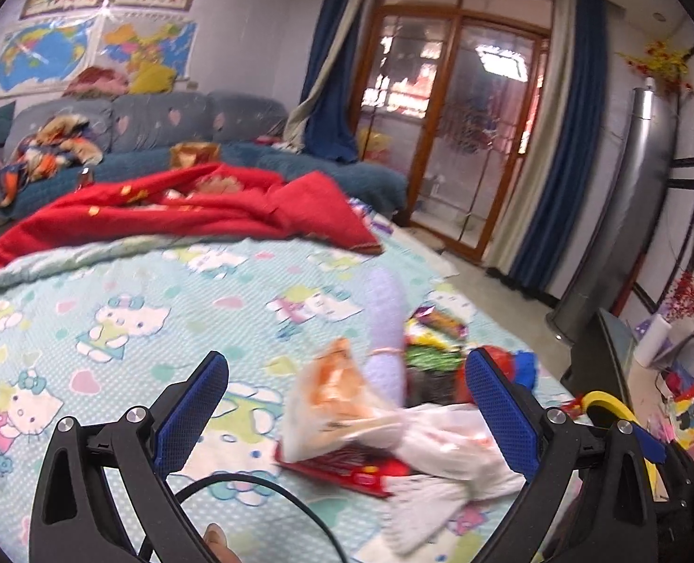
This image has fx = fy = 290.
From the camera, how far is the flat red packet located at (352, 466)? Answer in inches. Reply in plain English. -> The flat red packet located at (352, 466) sits about 6.5 in away.
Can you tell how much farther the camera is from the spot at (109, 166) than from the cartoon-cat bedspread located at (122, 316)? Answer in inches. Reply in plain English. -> Estimated 38.8 in.
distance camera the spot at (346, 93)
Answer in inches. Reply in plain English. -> Roughly 89.4 in.
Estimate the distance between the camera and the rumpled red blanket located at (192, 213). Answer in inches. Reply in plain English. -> About 16.1 in from the camera.
